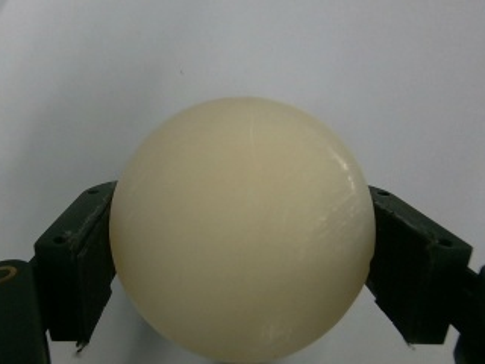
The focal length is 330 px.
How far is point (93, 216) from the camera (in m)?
0.076
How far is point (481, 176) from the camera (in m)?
0.135
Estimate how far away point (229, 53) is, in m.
0.137
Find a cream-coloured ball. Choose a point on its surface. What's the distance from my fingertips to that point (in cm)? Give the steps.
Where the fingertips would meet: pixel (232, 204), depth ≈ 11.4 cm
Cream-coloured ball: pixel (243, 213), depth ≈ 7.1 cm
Ahead = object depth − fingertip depth = 7.1 − 11.4 = -4.3 cm
Right of the fingertips ≈ -0.1 cm
Down from the fingertips ≈ -0.1 cm
Straight-line distance = √(ahead² + right² + down²) = √((-4.3)² + (-0.1)² + (-0.1)²) = 4.3 cm
